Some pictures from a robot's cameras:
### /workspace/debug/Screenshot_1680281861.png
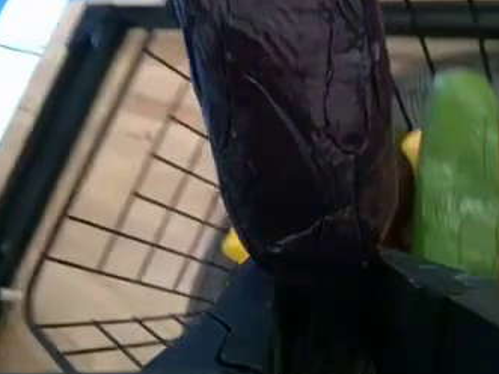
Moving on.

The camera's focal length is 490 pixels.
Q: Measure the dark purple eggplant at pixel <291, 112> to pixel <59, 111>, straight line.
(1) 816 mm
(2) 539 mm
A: (2)
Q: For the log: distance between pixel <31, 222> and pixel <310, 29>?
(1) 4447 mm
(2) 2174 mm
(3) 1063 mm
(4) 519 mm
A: (4)
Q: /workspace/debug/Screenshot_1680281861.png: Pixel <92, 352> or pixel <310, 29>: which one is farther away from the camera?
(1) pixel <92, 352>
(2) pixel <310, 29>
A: (1)
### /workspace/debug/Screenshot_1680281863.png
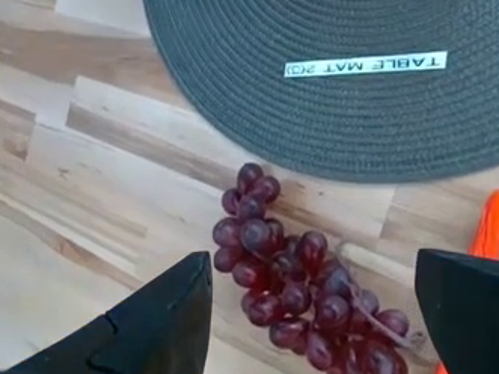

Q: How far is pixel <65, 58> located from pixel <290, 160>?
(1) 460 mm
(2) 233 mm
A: (2)
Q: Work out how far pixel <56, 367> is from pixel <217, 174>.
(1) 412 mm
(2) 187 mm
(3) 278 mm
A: (3)
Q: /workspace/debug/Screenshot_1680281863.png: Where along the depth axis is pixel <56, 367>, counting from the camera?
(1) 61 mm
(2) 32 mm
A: (1)
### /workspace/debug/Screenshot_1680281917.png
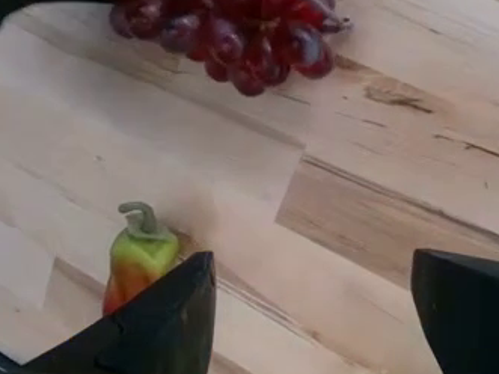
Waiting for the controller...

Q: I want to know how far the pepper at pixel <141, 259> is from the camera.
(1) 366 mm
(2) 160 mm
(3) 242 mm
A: (3)
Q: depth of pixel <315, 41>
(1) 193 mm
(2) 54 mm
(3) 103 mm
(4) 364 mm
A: (1)
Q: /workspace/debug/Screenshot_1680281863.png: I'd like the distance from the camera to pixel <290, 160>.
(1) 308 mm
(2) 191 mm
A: (1)
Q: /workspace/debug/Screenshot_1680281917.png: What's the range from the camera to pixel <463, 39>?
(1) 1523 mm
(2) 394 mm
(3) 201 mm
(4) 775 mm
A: (3)
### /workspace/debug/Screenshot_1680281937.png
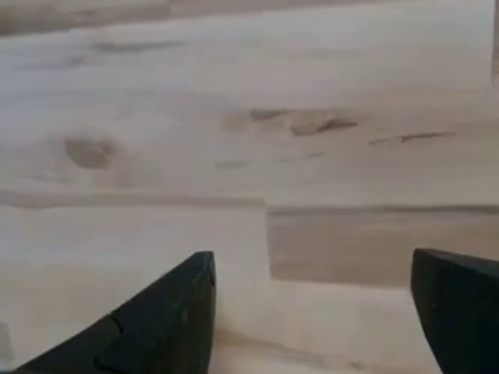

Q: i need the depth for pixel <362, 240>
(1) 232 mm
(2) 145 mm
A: (1)
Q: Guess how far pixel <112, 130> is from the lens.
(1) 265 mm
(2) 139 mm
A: (1)
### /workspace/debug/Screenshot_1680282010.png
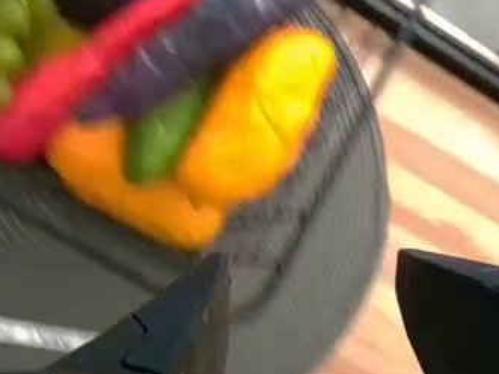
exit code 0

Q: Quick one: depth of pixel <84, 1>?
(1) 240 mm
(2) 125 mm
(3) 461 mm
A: (1)
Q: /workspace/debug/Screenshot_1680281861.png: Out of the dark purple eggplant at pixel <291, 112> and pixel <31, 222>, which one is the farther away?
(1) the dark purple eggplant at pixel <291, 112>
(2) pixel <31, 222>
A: (2)
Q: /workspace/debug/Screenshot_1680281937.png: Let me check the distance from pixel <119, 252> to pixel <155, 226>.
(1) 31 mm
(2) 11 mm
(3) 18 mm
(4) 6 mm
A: (1)
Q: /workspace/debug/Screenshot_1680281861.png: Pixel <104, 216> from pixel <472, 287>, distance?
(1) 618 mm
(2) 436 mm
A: (2)
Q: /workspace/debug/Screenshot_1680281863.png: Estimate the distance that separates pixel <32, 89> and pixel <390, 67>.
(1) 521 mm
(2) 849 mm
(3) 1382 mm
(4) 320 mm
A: (4)
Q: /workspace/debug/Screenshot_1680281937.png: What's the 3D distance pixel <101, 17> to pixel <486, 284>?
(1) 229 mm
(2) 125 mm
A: (1)
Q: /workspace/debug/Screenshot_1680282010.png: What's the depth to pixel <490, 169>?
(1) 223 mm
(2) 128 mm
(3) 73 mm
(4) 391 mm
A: (4)
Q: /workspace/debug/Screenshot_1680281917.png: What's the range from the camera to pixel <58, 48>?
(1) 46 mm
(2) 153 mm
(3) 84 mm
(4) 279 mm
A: (4)
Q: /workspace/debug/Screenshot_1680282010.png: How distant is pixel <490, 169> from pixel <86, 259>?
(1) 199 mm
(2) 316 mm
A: (2)
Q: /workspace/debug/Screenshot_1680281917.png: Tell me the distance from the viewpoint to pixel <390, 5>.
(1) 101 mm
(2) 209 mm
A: (2)
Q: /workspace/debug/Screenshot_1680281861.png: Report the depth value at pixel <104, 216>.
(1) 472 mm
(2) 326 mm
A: (1)
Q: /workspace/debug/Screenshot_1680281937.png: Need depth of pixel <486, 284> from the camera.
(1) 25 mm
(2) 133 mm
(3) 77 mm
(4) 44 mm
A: (3)
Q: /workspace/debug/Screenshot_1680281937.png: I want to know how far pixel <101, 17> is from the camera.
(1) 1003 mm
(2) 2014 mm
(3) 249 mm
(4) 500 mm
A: (3)
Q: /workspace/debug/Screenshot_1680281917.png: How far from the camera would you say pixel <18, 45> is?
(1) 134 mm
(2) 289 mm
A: (2)
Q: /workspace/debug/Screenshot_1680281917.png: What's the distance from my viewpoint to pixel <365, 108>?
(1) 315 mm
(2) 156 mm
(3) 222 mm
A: (3)
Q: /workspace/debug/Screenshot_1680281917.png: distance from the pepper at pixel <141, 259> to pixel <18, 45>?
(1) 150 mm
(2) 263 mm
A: (1)
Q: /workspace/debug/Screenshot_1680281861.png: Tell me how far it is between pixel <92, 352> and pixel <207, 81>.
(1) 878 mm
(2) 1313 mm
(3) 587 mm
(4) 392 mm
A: (4)
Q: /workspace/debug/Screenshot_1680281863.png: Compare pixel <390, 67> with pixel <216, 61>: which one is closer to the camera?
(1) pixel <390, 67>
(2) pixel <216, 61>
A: (1)
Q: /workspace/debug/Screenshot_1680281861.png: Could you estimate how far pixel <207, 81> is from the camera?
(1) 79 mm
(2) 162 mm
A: (1)
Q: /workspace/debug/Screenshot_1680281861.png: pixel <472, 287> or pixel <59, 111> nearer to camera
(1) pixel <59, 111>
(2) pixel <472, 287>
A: (2)
